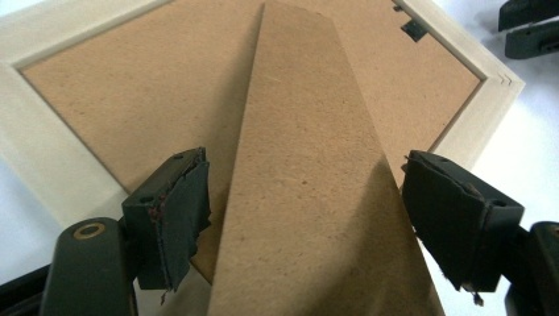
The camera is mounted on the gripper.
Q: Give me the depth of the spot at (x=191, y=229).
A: ~8.2 cm
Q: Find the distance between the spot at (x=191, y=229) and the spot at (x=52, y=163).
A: ~7.2 cm
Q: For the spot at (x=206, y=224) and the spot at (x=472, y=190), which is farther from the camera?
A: The spot at (x=206, y=224)
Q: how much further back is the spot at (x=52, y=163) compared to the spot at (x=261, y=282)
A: ~5.0 cm
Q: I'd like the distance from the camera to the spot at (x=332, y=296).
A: ~6.0 cm
